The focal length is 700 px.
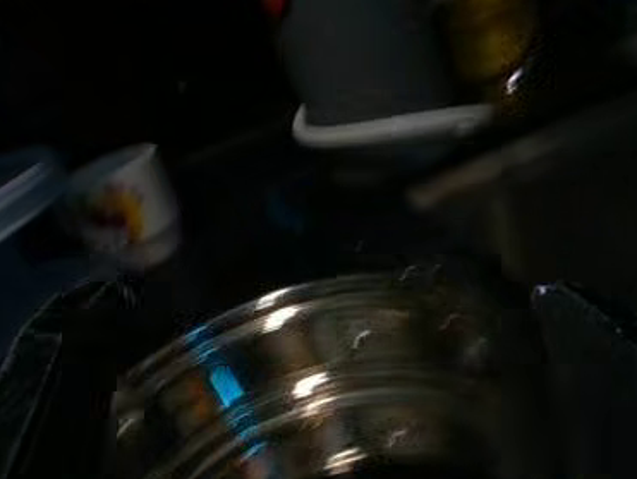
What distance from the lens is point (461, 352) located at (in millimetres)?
261

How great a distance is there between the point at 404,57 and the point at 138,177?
0.706 feet

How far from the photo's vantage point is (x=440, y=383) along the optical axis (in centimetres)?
25.9

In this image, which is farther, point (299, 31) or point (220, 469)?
point (299, 31)

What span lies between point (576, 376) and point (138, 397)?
0.20 meters

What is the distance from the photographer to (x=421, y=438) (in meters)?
0.25

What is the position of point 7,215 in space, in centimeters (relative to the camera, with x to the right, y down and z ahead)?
(-18.2, -1.4, 40.1)

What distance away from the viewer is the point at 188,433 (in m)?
0.27

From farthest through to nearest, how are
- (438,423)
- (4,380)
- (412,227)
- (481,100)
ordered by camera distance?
1. (481,100)
2. (412,227)
3. (438,423)
4. (4,380)

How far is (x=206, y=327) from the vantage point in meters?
0.27

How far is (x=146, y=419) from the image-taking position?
0.26 m

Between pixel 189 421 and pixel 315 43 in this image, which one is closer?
pixel 189 421

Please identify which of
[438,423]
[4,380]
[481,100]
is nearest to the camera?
[4,380]

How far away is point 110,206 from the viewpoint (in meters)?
0.52

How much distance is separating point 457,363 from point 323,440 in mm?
57

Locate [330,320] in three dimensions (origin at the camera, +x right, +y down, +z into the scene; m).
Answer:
(0.004, 0.030, 0.265)

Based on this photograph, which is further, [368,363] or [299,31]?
[299,31]

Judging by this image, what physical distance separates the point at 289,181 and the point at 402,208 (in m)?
0.14

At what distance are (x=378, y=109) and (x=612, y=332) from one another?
43.6cm

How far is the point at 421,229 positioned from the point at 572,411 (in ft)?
1.28

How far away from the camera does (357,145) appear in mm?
508

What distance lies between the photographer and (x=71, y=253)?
1.822ft

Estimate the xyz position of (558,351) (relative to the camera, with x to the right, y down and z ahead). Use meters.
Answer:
(0.034, 0.016, 0.101)
